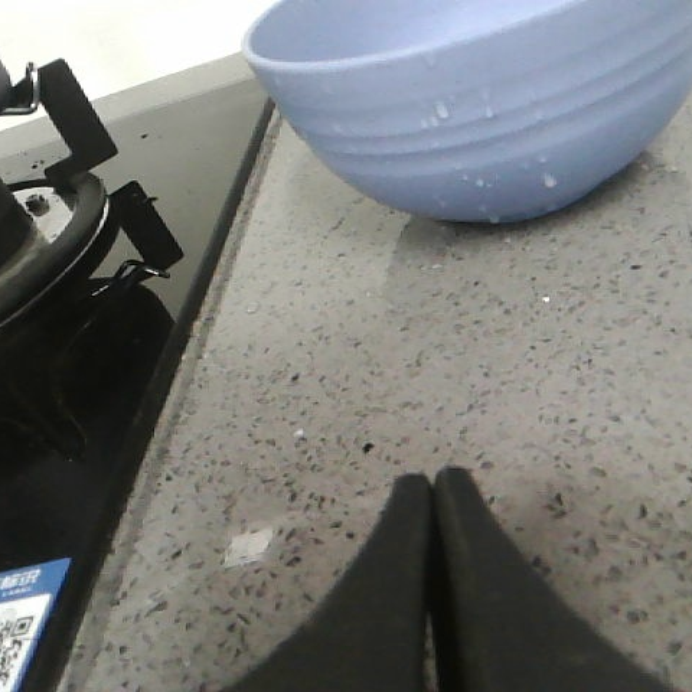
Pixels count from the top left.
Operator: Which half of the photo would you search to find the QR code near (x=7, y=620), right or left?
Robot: left
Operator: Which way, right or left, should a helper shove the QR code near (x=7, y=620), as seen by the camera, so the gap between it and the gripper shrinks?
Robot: right
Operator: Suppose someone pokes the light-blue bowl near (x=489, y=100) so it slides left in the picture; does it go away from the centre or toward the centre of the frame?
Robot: toward the centre
